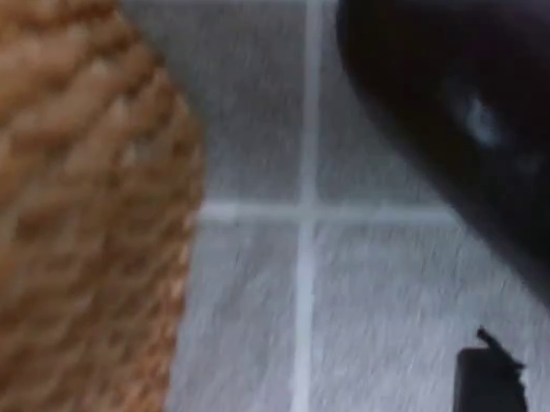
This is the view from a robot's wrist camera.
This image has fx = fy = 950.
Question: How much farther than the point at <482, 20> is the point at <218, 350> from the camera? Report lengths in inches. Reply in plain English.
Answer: About 1.5 inches further away.

